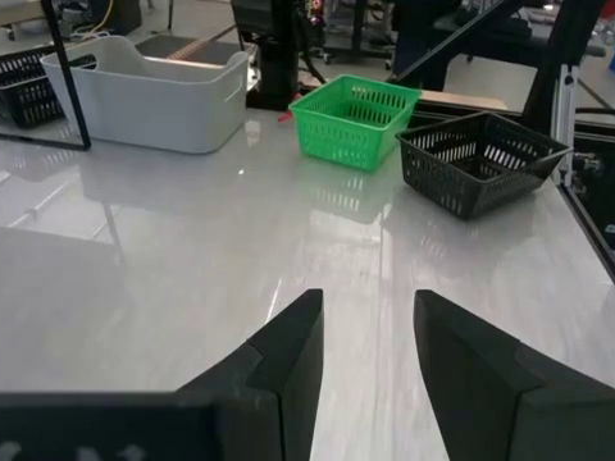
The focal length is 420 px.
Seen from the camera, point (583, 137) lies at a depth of 52.9cm.
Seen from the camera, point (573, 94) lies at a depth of 47.7cm.
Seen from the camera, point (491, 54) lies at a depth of 85.9cm.
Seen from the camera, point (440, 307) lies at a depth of 9.1cm.
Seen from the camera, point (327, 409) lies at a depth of 23.6cm.
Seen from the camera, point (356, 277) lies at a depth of 32.4cm.
